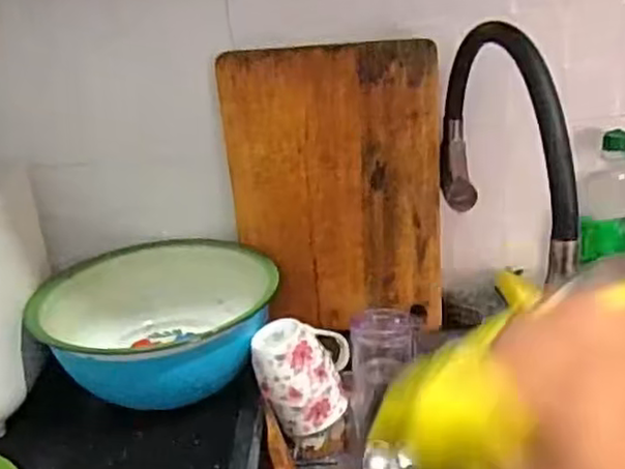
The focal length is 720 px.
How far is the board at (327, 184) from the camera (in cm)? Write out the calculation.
Endpoints: (336, 43), (334, 329)
Real size ≈ 33.9 cm
Size in the image = sqrt((336 - 334)^2 + (329 - 43)^2) = 286 px
Distance from the camera = focal length * real size / size in the image = 720 * 33.9 / 286 = 85.3 cm
